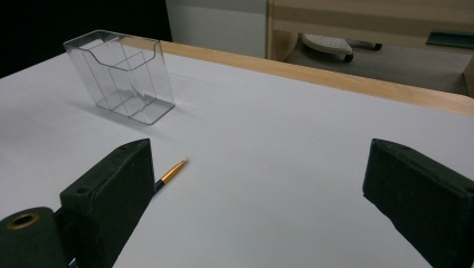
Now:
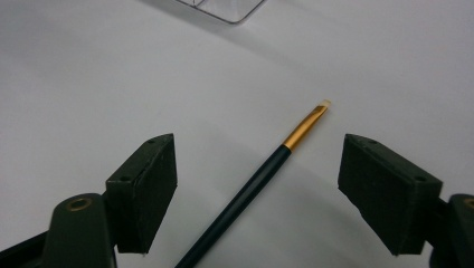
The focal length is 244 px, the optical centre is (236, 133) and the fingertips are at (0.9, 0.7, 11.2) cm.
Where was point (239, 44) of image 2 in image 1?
[150, 134]
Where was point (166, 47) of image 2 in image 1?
[109, 139]
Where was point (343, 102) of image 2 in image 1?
[197, 157]
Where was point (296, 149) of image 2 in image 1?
[168, 182]
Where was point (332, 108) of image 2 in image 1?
[190, 161]
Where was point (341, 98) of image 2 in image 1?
[198, 156]
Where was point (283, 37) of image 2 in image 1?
[174, 129]
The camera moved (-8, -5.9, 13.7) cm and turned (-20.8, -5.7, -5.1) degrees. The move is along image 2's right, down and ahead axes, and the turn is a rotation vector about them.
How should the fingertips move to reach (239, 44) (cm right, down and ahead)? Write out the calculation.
Match in image 1: (150, 134)
Lens distortion: small
Without the rotation = (150, 134) rotated by (20.8, 5.7, 5.1) degrees = (176, 36)
Shift in x = 176 − 239 = -63 px
Pixels from centre = 176 − 236 = -60 px
Depth = (focal length × move right − pixels from centre × move ahead) ÷ shift = (244 × (-8) − (-60) × 13.7) ÷ (-63) = (-1952 − (-822)) ÷ (-63) = -1130 ÷ (-63) = 17.9 cm
Right of the camera = (x − centre x) × depth ÷ focal length = (239 − 236) × 17.9 ÷ 244 = 0.2 cm
Down from the camera = (y − centre y) × depth ÷ focal length = (44 − 133) × 17.9 ÷ 244 = -6.5 cm
Offset = (right, down, depth) − fingertips = (0.2, -6.5, 17.9) − (0.9, 0.7, 11.2) = (-0.7, -7.2, 6.7) cm
Would closing now pinch that exact spot? no
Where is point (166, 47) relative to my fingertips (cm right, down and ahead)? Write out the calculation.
Match in image 1: (109, 139)
Lens distortion: small
Without the rotation = (109, 139) rotated by (20.8, 5.7, 5.1) degrees = (135, 38)
Shift in x = 135 − 166 = -31 px
Pixels from centre = 135 − 236 = -101 px
Depth = (focal length × move right − pixels from centre × move ahead) ÷ shift = (244 × (-8) − (-101) × 13.7) ÷ (-31) = (-1952 − (-1383.7)) ÷ (-31) = -568.3 ÷ (-31) = 18.3 cm
Right of the camera ≈ -5.4 cm
Down from the camera ≈ -6.6 cm
Offset = (right, down, depth) − fingertips = (-5.4, -6.6, 18.3) − (0.9, 0.7, 11.2) = (-6.3, -7.3, 7.1) cm
Would closing now pinch that exact spot? no
